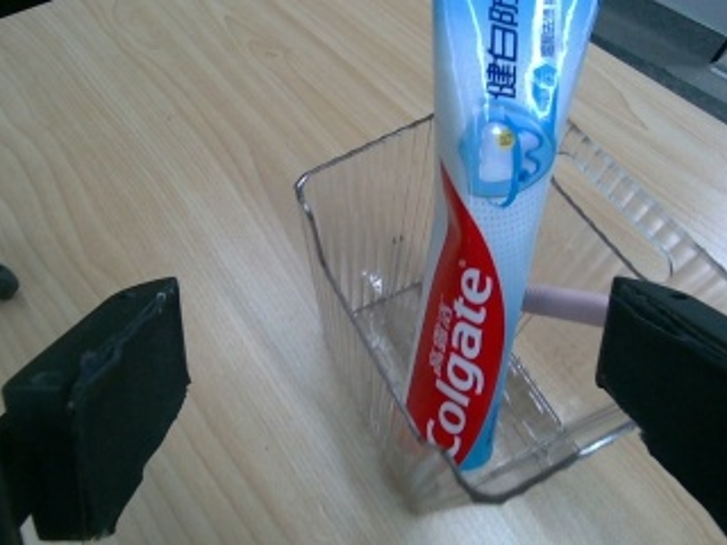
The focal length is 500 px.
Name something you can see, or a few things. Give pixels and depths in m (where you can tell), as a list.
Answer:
- pale pink rod (564,305): 0.168 m
- Colgate toothpaste tube (487,228): 0.149 m
- clear ribbed plastic container (357,214)

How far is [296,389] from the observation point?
0.756 feet

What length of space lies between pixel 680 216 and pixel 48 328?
13.85 inches

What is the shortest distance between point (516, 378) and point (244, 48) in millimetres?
297

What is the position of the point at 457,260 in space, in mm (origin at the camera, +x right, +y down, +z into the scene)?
(29, -4, 155)

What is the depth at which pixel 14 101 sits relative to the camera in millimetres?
327

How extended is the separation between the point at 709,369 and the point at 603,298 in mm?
96

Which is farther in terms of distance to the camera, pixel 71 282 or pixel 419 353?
pixel 71 282

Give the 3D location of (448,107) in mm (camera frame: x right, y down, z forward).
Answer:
(26, -50, 150)

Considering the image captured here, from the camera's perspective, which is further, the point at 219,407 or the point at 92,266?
the point at 92,266

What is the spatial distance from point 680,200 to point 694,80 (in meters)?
1.240

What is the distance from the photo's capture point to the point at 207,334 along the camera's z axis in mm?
243

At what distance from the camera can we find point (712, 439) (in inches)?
2.73

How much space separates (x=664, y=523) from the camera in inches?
8.14

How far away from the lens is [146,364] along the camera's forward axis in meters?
0.076

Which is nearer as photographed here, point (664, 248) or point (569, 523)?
point (664, 248)

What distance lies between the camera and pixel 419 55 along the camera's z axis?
362 mm

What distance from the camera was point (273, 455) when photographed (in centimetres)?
21.5
